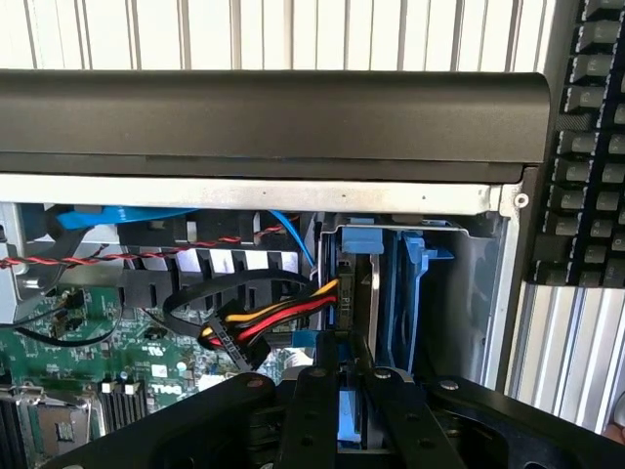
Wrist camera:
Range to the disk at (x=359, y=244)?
15.1 cm
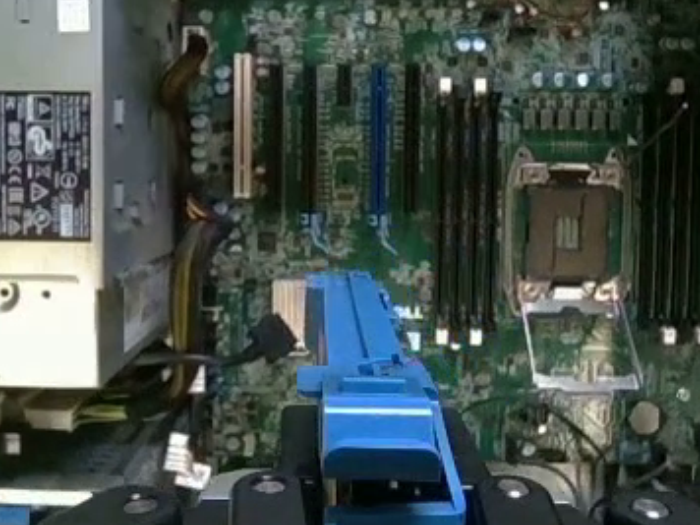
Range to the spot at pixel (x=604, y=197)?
47.8 cm
